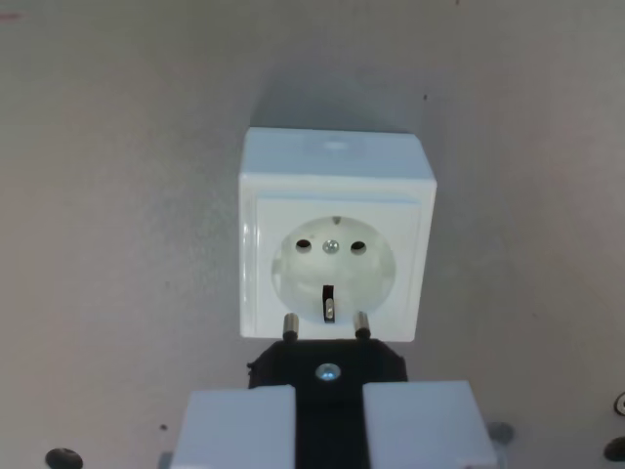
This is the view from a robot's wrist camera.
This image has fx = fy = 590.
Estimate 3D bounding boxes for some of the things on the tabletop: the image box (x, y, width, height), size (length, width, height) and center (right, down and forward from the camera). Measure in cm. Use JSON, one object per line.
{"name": "white power socket", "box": [239, 128, 198, 213], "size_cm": [6.2, 6.1, 4.7], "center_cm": [0.6, -0.2, 21.0]}

